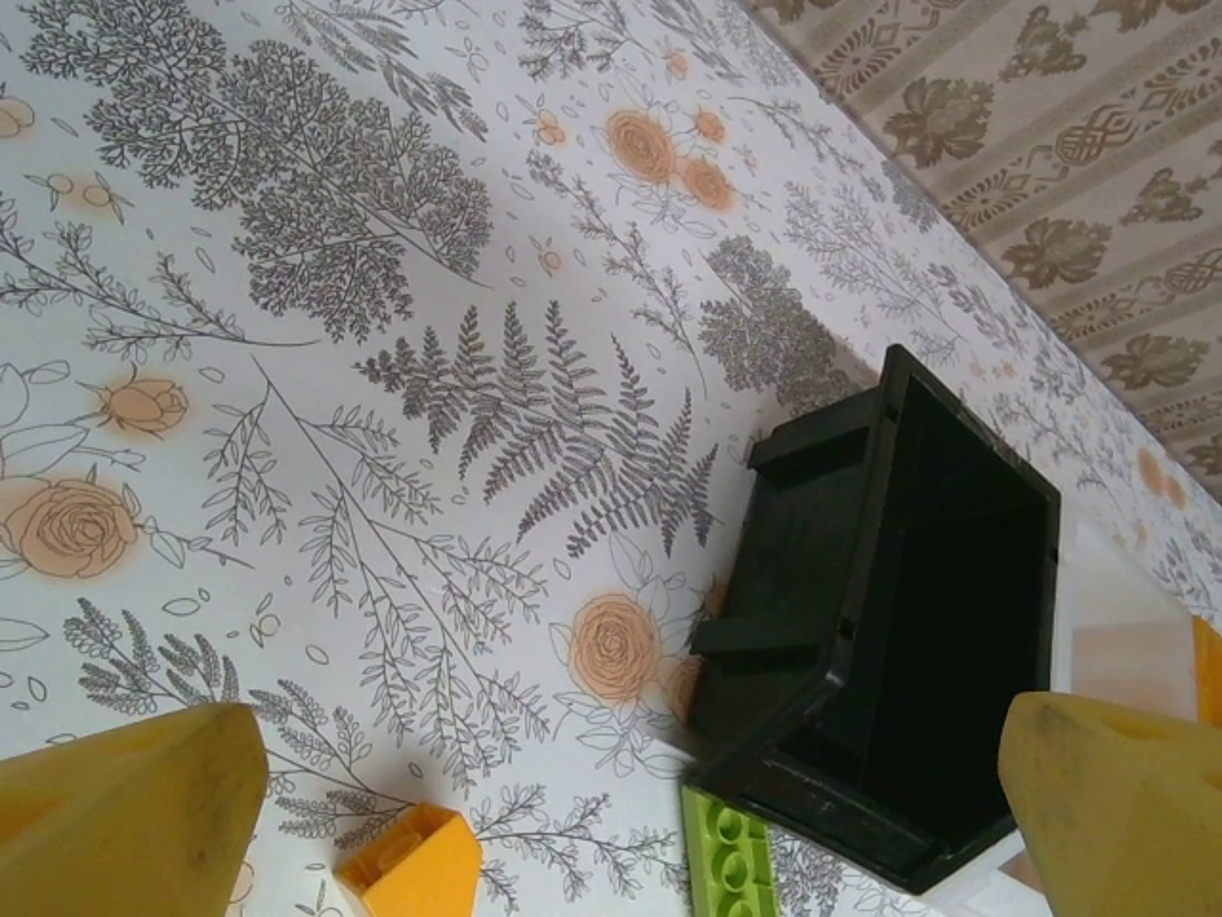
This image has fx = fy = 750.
**Question:** Is the breadth of the black bin smaller than 6 centimetres?
**Answer:** no

**Question:** So how long's the black bin? Answer in a sentence.
**Answer:** It comes to about 18.3 centimetres.

**Question:** Is it the orange lego at x=422, y=864 or the black bin that's farther from the camera? Answer in a sentence.
**Answer:** It's the black bin.

